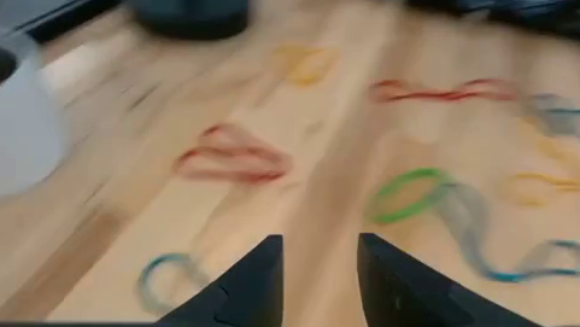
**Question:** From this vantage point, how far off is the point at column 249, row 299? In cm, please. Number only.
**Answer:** 6.7

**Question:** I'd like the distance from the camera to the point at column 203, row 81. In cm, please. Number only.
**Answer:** 38.5

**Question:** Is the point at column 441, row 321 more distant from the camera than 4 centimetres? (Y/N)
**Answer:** Y.

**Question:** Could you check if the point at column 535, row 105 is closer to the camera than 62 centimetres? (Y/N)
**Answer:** Y.

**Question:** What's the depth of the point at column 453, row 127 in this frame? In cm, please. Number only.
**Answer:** 36.2

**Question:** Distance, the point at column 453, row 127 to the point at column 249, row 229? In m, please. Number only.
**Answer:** 0.219

